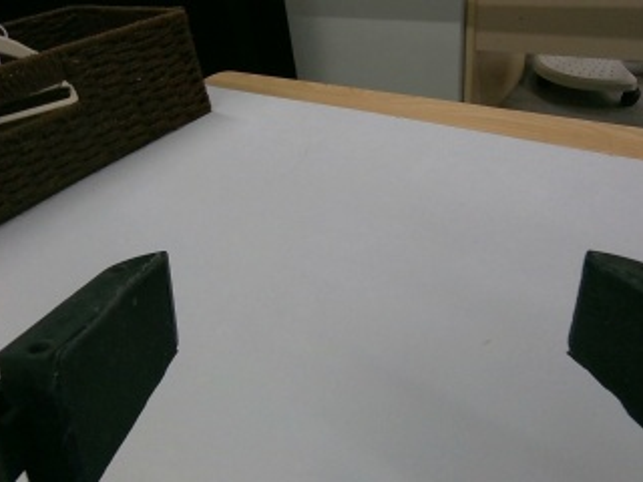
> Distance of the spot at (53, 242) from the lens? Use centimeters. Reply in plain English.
By my estimate, the spot at (53, 242) is 38.0 cm from the camera.
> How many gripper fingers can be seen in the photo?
Two fingers
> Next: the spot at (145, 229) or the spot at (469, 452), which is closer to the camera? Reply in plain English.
For the spot at (145, 229) versus the spot at (469, 452), closer to the camera is the spot at (469, 452).
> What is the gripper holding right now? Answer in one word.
Nothing
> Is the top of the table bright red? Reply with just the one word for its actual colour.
White
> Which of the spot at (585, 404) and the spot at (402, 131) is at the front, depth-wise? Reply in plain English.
Of the two, the spot at (585, 404) and the spot at (402, 131), the one nearest the camera is the spot at (585, 404).
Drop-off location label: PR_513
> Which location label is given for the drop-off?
The drop-off location label is PR_513.
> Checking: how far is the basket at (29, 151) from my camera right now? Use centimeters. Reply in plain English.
The range from the camera to the basket at (29, 151) is 41.1 cm.
